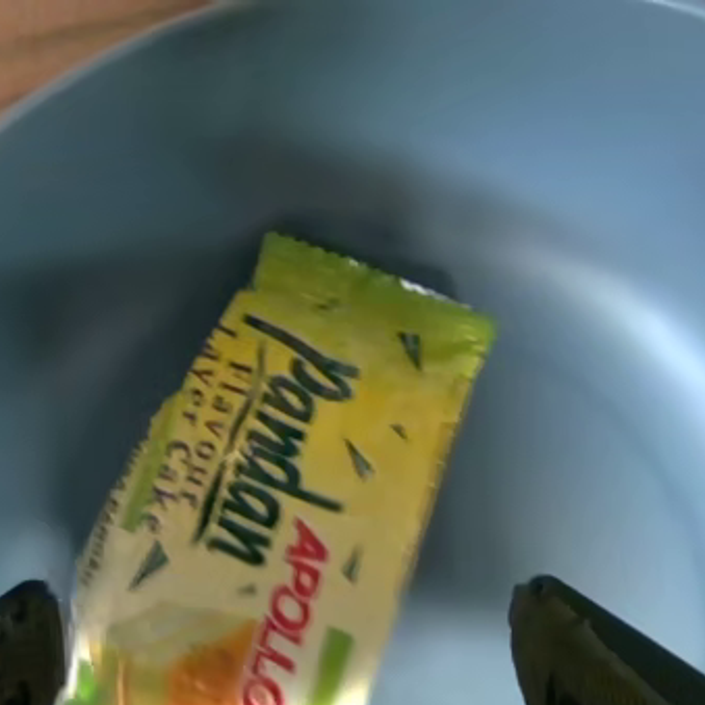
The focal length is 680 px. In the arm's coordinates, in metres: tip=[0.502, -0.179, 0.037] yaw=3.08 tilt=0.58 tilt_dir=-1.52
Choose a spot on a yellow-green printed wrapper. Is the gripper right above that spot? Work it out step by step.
Yellow-green printed wrapper: pixel (277, 500)
Spot straight below the gripper: (284, 588)
Offset right in the picture ≈ -0.001 m
Offset up in the picture ≈ 0.015 m
Picture right, in the arm's axes = (cos(yaw), sin(yaw)) = (cos(3.08), sin(3.08)) = (-0.998, 0.062)
Picture up, in the arm's axes = (-sin(yaw), cos(yaw)) = (-0.062, -0.998)
Move = offset right × picture right + offset up × picture up = -0.001 × (-0.998, 0.062) + 0.015 × (-0.062, -0.998) = (0.000, -0.015) m
New position = tip + move = (0.502, -0.179) + (0.000, -0.015) = (0.502, -0.194) m
Distance to move = √(0.000² + (-0.015)²) = 0.015 m
Lined up (within 0.02 m)? 0.015 < 0.02, so yes
